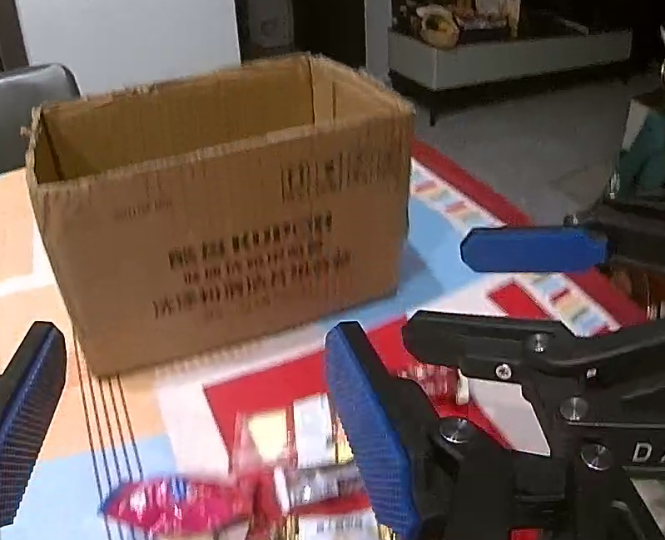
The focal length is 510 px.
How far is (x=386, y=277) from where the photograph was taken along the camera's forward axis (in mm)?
376

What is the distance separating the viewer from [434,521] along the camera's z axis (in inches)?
3.02

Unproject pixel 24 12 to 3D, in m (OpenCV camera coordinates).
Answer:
(-0.747, -0.644, 0.990)

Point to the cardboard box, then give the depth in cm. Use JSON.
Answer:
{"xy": [226, 209], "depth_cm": 27.7}

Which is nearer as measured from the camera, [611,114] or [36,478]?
[36,478]

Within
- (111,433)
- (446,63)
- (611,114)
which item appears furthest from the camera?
(611,114)

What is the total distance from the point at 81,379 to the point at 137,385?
0.04 m

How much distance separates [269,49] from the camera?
11.026 feet

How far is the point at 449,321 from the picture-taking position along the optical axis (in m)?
0.15

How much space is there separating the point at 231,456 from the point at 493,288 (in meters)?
0.24

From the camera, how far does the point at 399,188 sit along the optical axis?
32.9 centimetres

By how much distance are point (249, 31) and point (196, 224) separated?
3.39 meters

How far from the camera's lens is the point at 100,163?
0.36 m

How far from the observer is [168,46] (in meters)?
1.24

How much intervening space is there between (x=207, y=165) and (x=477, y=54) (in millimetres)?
2325

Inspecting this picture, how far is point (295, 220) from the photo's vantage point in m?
0.30

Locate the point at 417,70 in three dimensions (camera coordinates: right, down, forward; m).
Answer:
(0.438, -0.915, 2.281)

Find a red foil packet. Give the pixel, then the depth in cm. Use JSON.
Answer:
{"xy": [176, 508], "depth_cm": 22.5}

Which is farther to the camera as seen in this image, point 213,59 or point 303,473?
point 213,59
